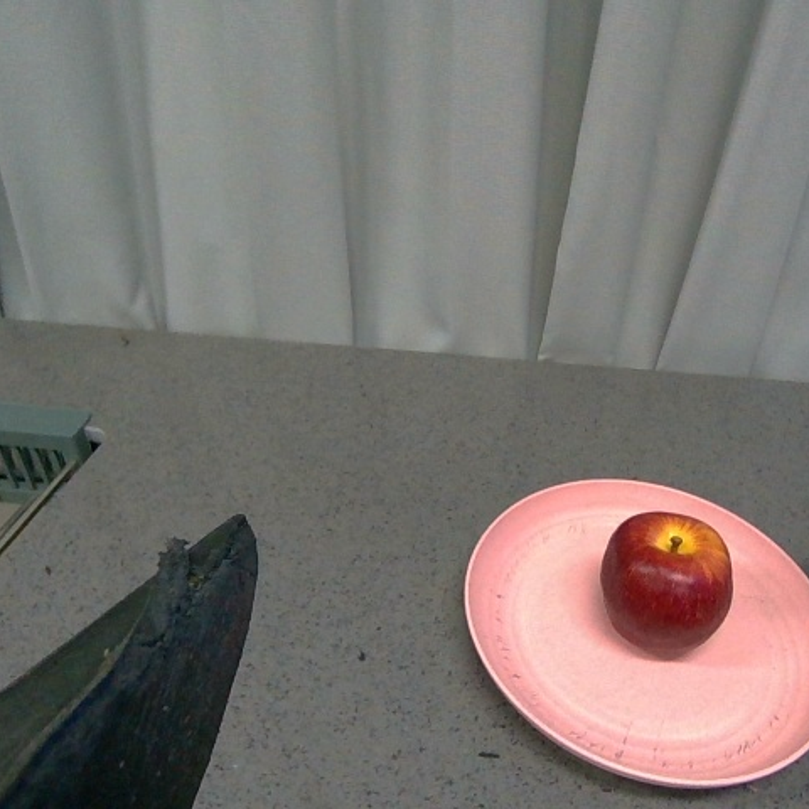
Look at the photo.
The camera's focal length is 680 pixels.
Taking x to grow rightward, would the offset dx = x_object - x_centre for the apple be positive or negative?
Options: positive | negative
positive
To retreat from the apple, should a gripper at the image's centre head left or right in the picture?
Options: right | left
left
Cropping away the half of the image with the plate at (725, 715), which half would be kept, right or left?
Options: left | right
left
